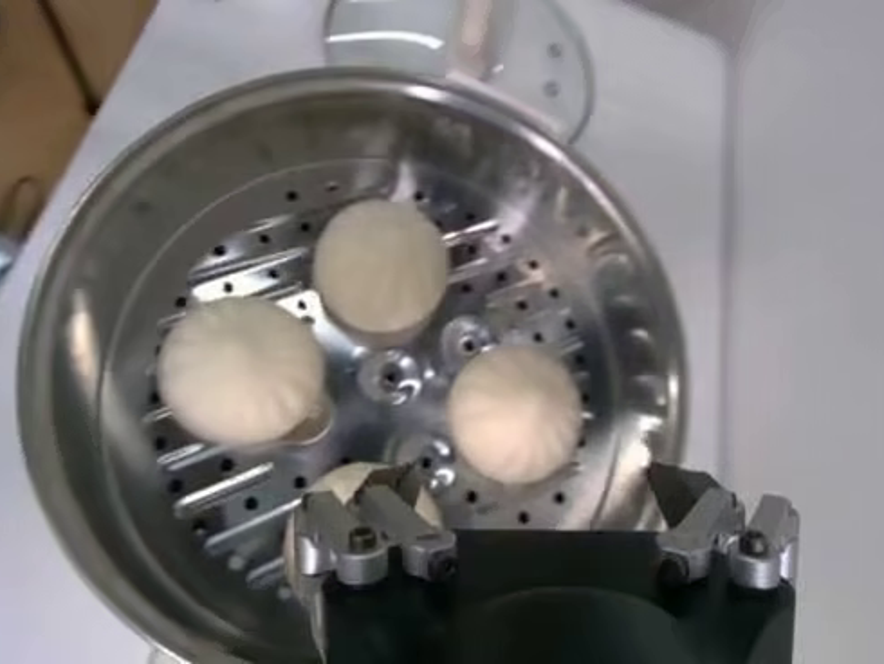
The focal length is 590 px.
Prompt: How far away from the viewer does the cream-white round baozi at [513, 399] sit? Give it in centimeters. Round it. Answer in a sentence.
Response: The cream-white round baozi at [513, 399] sits 32 centimeters from the camera.

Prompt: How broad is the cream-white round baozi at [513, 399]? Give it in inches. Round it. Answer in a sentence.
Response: The span of the cream-white round baozi at [513, 399] from edge to edge is 3 inches.

